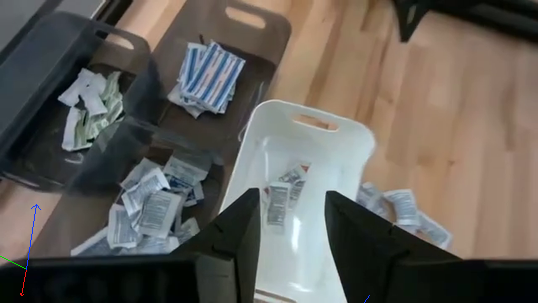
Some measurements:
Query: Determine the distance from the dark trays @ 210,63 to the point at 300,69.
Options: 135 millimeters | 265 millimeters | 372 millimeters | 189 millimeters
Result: 135 millimeters
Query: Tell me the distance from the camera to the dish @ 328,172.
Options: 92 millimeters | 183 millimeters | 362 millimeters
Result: 362 millimeters
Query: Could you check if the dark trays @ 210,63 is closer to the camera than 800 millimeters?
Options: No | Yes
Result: Yes
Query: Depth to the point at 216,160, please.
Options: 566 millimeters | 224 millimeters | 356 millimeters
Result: 356 millimeters
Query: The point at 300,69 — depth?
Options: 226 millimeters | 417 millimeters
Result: 417 millimeters
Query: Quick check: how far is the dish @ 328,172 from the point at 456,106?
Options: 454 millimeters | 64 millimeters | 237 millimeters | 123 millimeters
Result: 237 millimeters
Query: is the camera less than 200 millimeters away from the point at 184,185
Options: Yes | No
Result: No
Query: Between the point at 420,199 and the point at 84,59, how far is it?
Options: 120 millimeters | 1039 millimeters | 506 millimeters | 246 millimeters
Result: 506 millimeters
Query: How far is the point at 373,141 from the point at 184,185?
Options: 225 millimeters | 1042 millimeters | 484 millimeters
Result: 225 millimeters
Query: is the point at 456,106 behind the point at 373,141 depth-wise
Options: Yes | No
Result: Yes
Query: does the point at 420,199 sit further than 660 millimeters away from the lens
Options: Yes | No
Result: No
